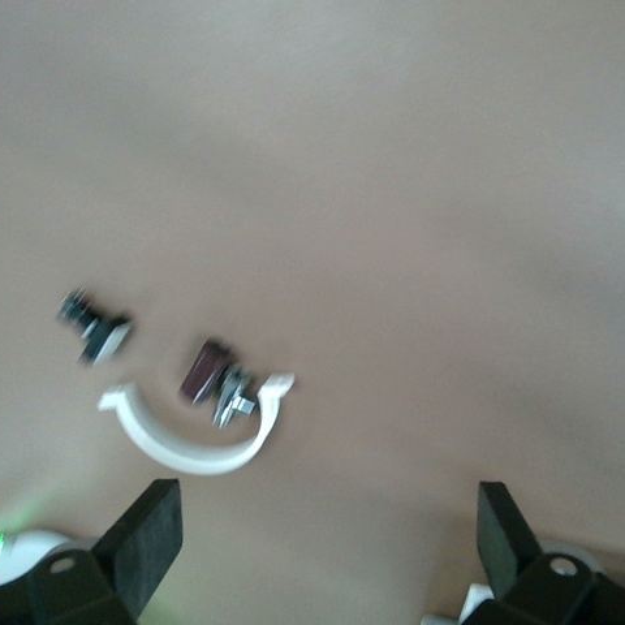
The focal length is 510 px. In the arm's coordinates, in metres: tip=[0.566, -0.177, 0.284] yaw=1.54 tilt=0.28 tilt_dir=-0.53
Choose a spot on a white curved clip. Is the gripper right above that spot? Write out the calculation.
White curved clip: pixel (176, 452)
Spot straight below the gripper: (394, 280)
Error right in the picture ≈ -0.225 m
Error up in the picture ≈ -0.187 m
Picture right, in the arm's axes = (cos(yaw), sin(yaw)) = (cos(1.54), sin(1.54)) = (0.031, 1.000)
Picture up, in the arm's axes = (-sin(yaw), cos(yaw)) = (-1.000, 0.031)
Move = error right × picture right + error up × picture up = -0.225 × (0.031, 1.000) + (-0.187) × (-1.000, 0.031) = (0.180, -0.231) m
Target = tip + move = (0.566, -0.177) + (0.180, -0.231) = (0.746, -0.408) m
Distance to move = √(0.180² + (-0.231)²) = 0.293 m
Lined up (within 0.02 m)? 0.293 ≥ 0.02, so no
